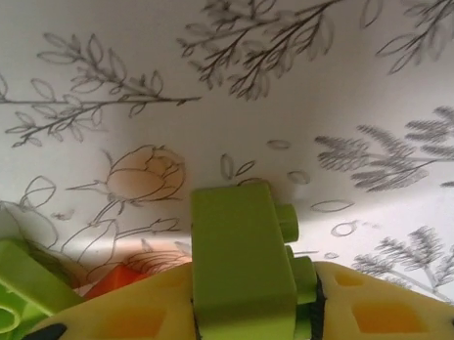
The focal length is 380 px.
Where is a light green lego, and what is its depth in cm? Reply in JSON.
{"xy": [245, 273], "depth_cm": 7.6}
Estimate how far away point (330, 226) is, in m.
0.108
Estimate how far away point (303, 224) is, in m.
0.106
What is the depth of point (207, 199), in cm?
9.1
